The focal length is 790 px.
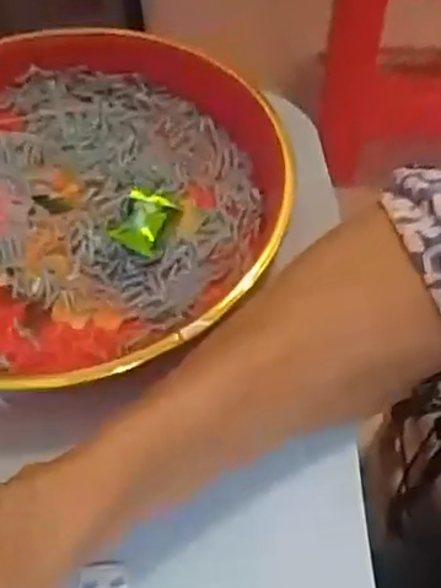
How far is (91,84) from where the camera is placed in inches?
18.03

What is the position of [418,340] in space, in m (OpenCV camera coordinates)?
(0.075, 0.018, 0.301)

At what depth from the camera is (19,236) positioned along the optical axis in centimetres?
39.4

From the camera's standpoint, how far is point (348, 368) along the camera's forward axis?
29.2 cm

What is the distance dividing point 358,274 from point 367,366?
3.4cm

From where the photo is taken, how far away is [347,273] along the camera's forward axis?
30.1cm

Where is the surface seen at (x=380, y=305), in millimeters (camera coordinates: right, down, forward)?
(59, 5, 296)

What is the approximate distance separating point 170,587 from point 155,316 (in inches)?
4.88

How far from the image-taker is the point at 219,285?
36.8 centimetres

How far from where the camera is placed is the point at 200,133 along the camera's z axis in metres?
0.431

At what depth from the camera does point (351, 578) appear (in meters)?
0.282

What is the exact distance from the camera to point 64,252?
0.386 m

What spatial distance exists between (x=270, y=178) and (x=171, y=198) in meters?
0.049

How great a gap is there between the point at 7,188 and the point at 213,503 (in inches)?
8.11

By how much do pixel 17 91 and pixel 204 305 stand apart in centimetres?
18.1

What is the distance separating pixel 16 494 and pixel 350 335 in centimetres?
13.1

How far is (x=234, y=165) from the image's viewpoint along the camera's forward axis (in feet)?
1.353

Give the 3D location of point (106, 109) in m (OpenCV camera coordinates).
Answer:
(-0.061, -0.095, 0.444)

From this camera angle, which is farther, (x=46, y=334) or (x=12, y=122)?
(x=12, y=122)
